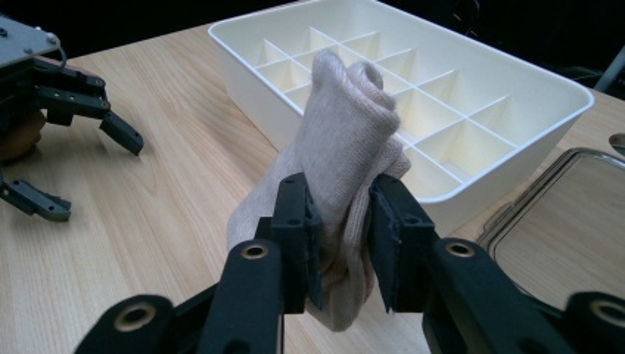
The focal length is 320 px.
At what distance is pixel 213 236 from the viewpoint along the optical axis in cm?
23.9

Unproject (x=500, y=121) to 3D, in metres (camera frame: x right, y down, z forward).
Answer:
(0.173, -0.051, 0.292)

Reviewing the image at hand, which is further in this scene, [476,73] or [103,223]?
[476,73]

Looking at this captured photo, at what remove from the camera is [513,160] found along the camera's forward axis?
0.633 ft

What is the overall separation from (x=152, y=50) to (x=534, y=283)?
519mm

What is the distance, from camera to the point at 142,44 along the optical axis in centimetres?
47.4

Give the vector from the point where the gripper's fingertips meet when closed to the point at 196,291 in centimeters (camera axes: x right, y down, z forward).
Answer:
(-8.4, 6.8, 9.7)

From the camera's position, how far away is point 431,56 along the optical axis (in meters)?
0.335

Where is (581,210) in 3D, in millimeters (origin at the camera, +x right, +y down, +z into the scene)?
(215, 27, 254)

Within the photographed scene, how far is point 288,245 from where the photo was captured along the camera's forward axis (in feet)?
0.239

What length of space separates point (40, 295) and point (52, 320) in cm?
2.3

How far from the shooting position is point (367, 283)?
0.099 m

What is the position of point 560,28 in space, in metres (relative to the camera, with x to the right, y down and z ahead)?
(1.027, -0.611, 1.313)

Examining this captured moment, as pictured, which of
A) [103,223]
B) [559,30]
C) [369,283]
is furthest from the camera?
[559,30]

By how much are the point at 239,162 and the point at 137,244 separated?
10.6 cm

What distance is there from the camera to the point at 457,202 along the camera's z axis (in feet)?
0.604

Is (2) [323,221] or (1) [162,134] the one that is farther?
(1) [162,134]

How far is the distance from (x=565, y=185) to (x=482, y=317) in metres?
0.292

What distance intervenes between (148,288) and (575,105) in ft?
1.093

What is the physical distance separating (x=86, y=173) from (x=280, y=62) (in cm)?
21.0

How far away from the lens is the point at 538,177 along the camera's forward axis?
277 millimetres

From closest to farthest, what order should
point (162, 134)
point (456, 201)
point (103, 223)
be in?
point (456, 201), point (103, 223), point (162, 134)

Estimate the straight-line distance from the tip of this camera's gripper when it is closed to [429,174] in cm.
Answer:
14.0

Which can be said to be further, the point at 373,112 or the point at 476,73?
the point at 476,73

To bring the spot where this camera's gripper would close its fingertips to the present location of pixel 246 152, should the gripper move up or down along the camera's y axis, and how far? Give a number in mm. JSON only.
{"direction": "up", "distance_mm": 29}

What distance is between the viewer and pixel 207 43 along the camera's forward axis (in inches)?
18.71

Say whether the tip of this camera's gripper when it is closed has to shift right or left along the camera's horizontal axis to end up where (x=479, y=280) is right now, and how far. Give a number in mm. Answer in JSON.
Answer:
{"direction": "right", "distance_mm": 22}
